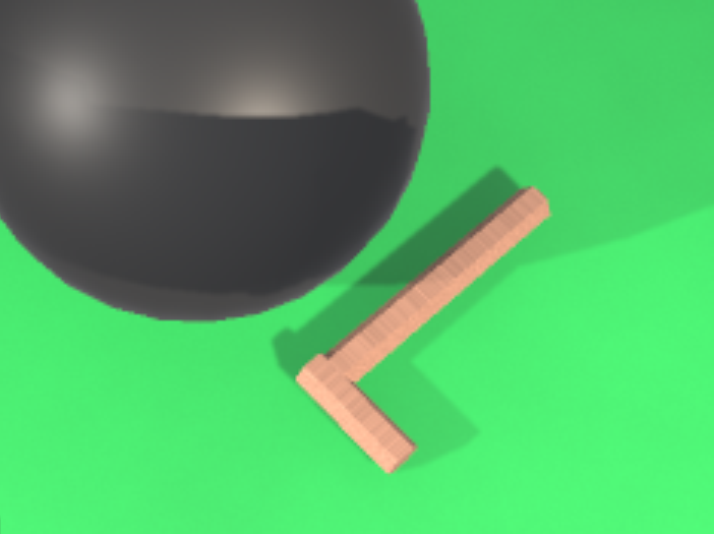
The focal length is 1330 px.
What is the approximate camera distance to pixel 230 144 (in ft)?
0.52

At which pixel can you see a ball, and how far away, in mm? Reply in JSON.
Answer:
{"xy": [193, 80], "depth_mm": 157}

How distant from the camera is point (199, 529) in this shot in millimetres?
196

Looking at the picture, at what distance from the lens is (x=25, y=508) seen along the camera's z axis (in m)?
0.19

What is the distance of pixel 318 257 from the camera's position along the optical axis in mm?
176

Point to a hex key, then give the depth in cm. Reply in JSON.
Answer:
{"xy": [404, 321], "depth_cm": 20.9}

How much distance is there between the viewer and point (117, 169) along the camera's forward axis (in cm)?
16.0

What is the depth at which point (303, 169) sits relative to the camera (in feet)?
0.54

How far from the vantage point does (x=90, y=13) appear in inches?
6.23

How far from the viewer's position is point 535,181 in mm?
229
